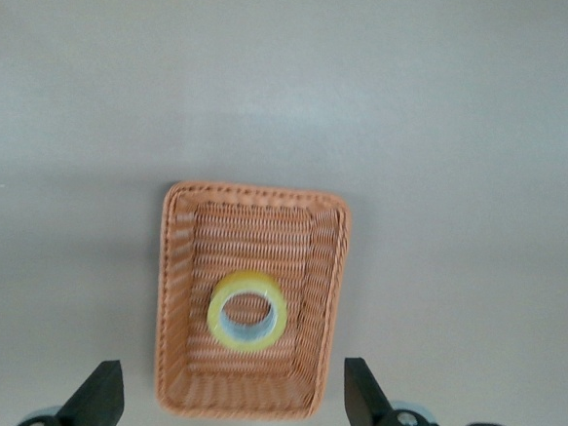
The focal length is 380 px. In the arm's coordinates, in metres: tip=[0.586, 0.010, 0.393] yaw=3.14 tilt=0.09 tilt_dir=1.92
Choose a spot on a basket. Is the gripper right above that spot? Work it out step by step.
Basket: pixel (170, 285)
Going straight down, the gripper lands at: (239, 215)
Error right in the image ~ -0.095 m
Error up in the image ~ -0.086 m
Image right, in the arm's axes = (cos(yaw), sin(yaw)) = (cos(3.14), sin(3.14)) = (-1.000, 0.002)
Image up, in the arm's axes = (-sin(yaw), cos(yaw)) = (-0.002, -1.000)
Move = error right * image right + error up * image up = -0.095 * (-1.000, 0.002) + (-0.086) * (-0.002, -1.000) = (0.095, 0.086) m
Target = tip + move = (0.586, 0.010) + (0.095, 0.086) = (0.681, 0.096) m
Distance to move = sqrt(0.095**2 + 0.086**2) = 0.128 m
Lined up (within 0.02 m)? 0.128 >= 0.02, so no
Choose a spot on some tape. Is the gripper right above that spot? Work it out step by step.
Tape: pixel (279, 329)
Going straight down, the gripper lands at: (239, 215)
Error right in the image ~ 0.053 m
Error up in the image ~ -0.158 m
Image right, in the arm's axes = (cos(yaw), sin(yaw)) = (cos(3.14), sin(3.14)) = (-1.000, 0.002)
Image up, in the arm's axes = (-sin(yaw), cos(yaw)) = (-0.002, -1.000)
Move = error right * image right + error up * image up = 0.053 * (-1.000, 0.002) + (-0.158) * (-0.002, -1.000) = (-0.053, 0.158) m
Target = tip + move = (0.586, 0.010) + (-0.053, 0.158) = (0.533, 0.168) m
Distance to move = sqrt((-0.053)**2 + 0.158**2) = 0.167 m
Lined up (within 0.02 m)? 0.167 >= 0.02, so no
